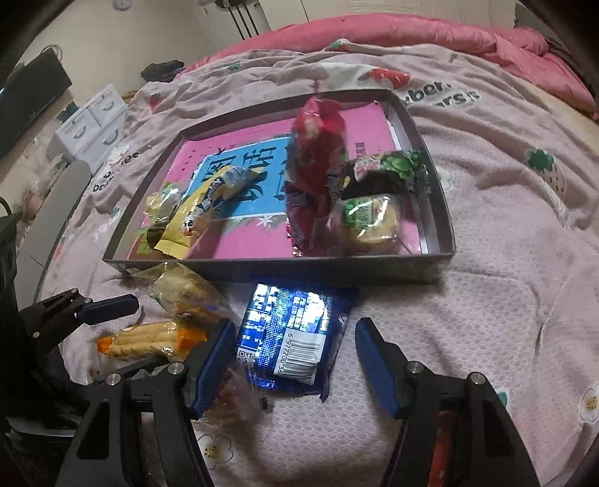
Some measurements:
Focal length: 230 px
**Distance of the spot at <373, 370> relative to the spot at <242, 98> in centimetres?**
41.5

**Measure how far the spot at <313, 215> and the spot at <238, 440> are from each other. Answer in centimetres.**
14.4

**how much farther is the spot at <380, 146> compared to the spot at <238, 440>
Answer in centimetres.**
8.0

**Given the spot at <403, 281> and the spot at <242, 98>, return the one farther from the camera.**
spot at <242, 98>

**In the actual world, the spot at <380, 146> is how far from the spot at <260, 301> in centimetres?**
17.4

**At what distance from the camera does the spot at <373, 370> appear in centimetres?**
8.7

**Where along the depth axis is the spot at <313, 215>, counting from the camera in centimetres?**
12.9

